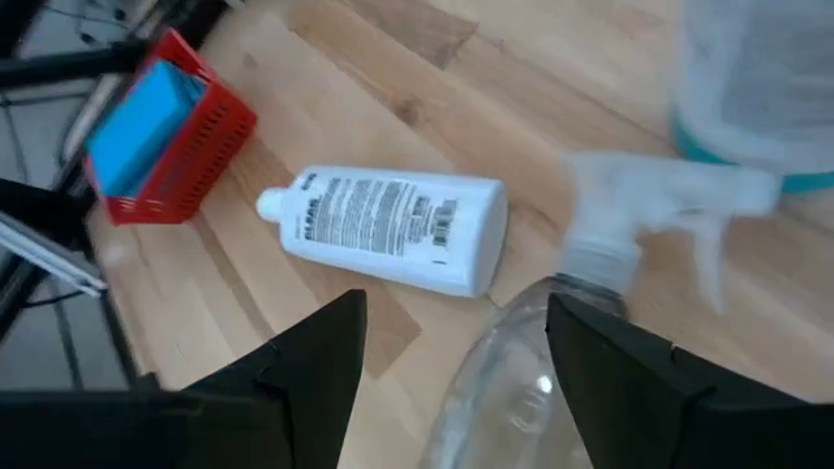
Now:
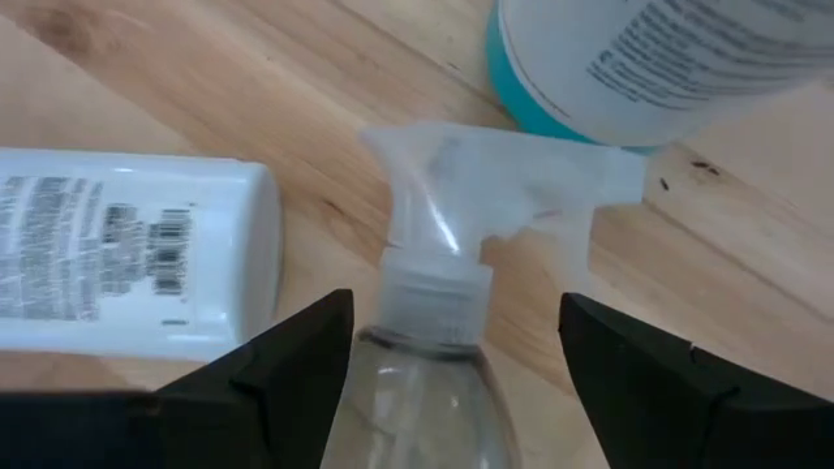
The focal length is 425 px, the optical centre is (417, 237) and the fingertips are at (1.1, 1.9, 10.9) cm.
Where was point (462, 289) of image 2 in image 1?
[616, 254]
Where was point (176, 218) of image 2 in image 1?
[450, 205]
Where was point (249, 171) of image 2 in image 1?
[492, 184]
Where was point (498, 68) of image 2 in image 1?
[671, 119]
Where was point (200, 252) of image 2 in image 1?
[458, 225]
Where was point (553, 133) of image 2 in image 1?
[698, 159]
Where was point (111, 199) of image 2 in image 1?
[419, 193]
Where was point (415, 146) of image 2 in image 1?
[590, 165]
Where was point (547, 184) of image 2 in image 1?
[687, 191]
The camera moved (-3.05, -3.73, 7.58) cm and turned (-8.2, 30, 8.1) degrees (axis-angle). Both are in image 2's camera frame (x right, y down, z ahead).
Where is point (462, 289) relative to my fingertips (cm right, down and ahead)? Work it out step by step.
In image 1: (616, 254)
Lens distortion: small
With the camera's turn undone = (616, 254) rotated by (8.2, -30, -8.1) degrees = (378, 182)
Disparity in y = 182 - 289 = -107 px
Pixels from centre = 182 - 237 = -55 px
Depth = (focal length × move down - pixels from centre × move ahead) / disparity = (425 × (-3.73) - (-55) × 7.58) / (-107) = (-1585.25 - (-416.9)) / (-107) = -1168.35 / (-107) = 10.9 cm
Right of the camera = (x - centre x) × depth / focal length = (462 - 417) × 10.9 / 425 = 1.2 cm
Down from the camera = (y - centre y) × depth / focal length = (289 - 237) × 10.9 / 425 = 1.3 cm
Offset = (right, down, depth) - fingertips = (1.2, 1.3, 10.9) - (1.1, 1.9, 10.9) = (0.1, -0.6, 0.0) cm
Would the fingertips close on that exact spot? yes
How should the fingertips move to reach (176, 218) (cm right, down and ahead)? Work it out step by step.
In image 1: (450, 205)
Lens distortion: small
With the camera's turn undone = (450, 205) rotated by (8.2, -30, -8.1) degrees = (201, 147)
Disparity in y = 147 - 218 = -71 px
Pixels from centre = 147 - 237 = -90 px
Depth = (focal length × move down - pixels from centre × move ahead) / disparity = (425 × (-3.73) - (-90) × 7.58) / (-71) = (-1585.25 - (-682.2)) / (-71) = -903.05 / (-71) = 12.7 cm
Right of the camera = (x - centre x) × depth / focal length = (176 - 417) × 12.7 / 425 = -7.2 cm
Down from the camera = (y - centre y) × depth / focal length = (218 - 237) × 12.7 / 425 = -0.6 cm
Offset = (right, down, depth) - fingertips = (-7.2, -0.6, 12.7) - (1.1, 1.9, 10.9) = (-8.3, -2.5, 1.8) cm
Would the fingertips close on that exact spot? no
